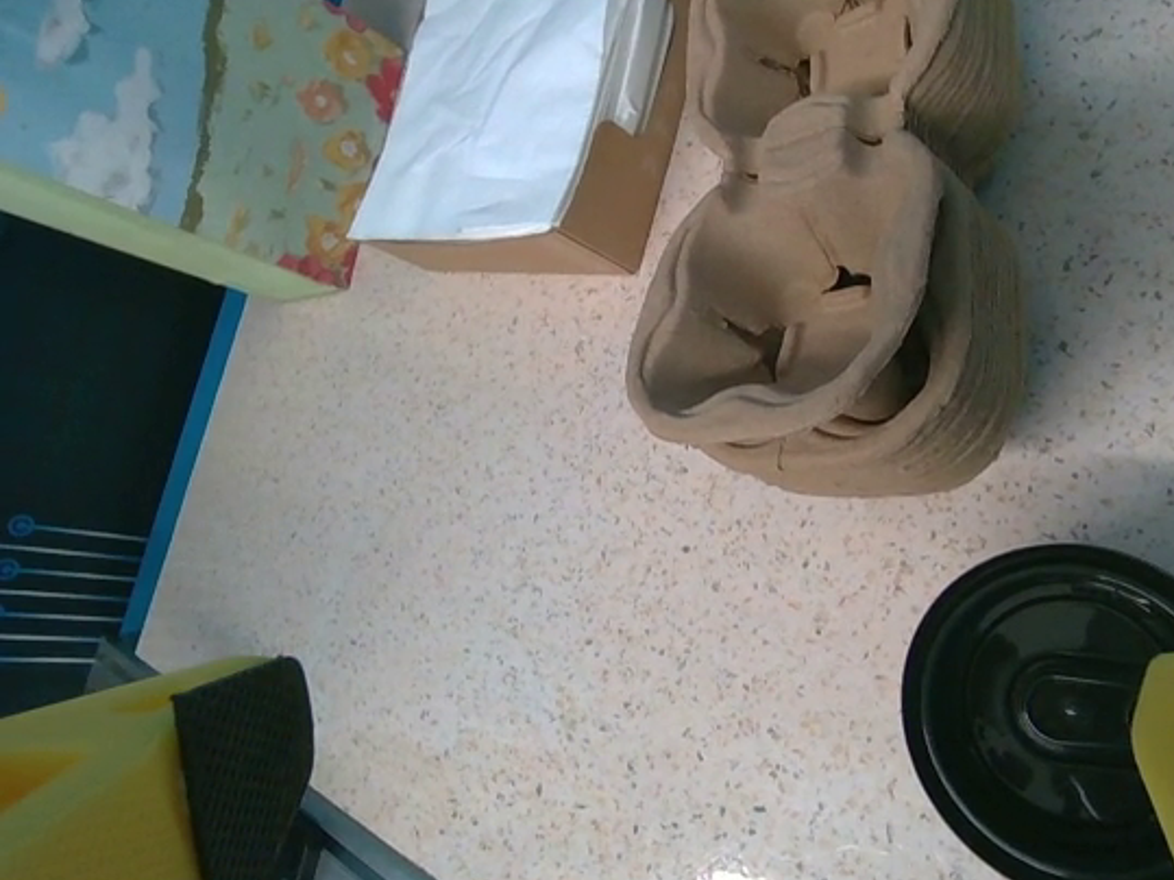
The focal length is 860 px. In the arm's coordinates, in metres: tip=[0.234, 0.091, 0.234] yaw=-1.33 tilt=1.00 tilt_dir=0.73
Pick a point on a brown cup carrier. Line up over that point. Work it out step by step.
Brown cup carrier: at (828, 266)
Where the gripper would land: (1113, 704)
Error right in the picture ~ -0.060 m
Error up in the picture ~ 0.140 m
Picture right, in the arm's axes = (cos(yaw), sin(yaw)) = (cos(-1.33), sin(-1.33)) = (0.238, -0.971)
Picture up, in the arm's axes = (-sin(yaw), cos(yaw)) = (0.971, 0.238)
Move = error right * picture right + error up * picture up = -0.060 * (0.238, -0.971) + 0.140 * (0.971, 0.238) = (0.122, 0.092) m
Goal = tip + move = (0.234, 0.091) + (0.122, 0.092) = (0.356, 0.183) m
Distance to move = sqrt(0.122**2 + 0.092**2) = 0.153 m
Already lined up (within 0.02 m)? 0.153 >= 0.02, so no
